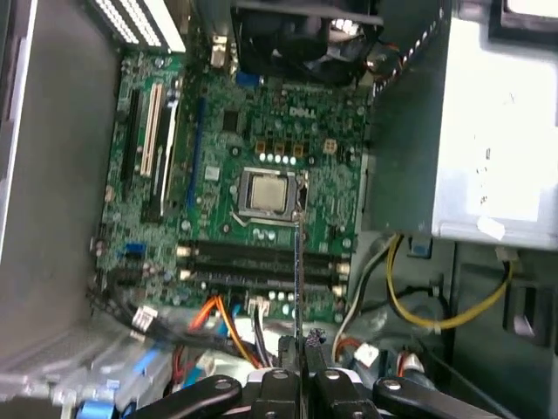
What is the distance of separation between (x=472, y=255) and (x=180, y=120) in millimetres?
288

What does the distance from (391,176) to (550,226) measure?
111 millimetres

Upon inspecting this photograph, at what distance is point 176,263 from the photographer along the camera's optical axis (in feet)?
1.030

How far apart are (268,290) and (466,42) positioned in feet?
0.808

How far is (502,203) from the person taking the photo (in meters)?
0.200

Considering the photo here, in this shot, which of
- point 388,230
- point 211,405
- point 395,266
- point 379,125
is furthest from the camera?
point 395,266

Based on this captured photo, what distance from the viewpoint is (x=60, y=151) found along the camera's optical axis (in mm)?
262

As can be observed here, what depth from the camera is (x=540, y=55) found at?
0.668 feet

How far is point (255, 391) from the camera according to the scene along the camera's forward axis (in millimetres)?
108

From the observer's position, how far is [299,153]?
336 millimetres

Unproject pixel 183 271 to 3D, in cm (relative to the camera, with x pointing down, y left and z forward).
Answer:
(5.1, 8.5, 31.1)

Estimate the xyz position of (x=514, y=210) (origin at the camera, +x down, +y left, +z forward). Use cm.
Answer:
(-0.2, -13.9, 20.0)

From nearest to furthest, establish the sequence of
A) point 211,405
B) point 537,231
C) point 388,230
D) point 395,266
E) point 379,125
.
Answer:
point 211,405
point 537,231
point 388,230
point 379,125
point 395,266

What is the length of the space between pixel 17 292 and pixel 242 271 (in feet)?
0.566

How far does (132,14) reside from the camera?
0.907 feet

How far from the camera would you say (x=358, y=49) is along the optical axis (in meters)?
0.243

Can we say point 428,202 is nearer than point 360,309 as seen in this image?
Yes

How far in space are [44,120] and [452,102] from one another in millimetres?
270

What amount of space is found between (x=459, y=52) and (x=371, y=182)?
148mm

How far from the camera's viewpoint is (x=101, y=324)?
0.319 metres

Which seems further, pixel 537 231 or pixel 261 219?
pixel 261 219

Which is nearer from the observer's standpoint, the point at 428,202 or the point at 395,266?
the point at 428,202

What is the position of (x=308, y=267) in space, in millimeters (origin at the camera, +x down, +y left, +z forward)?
(51, -29, 331)
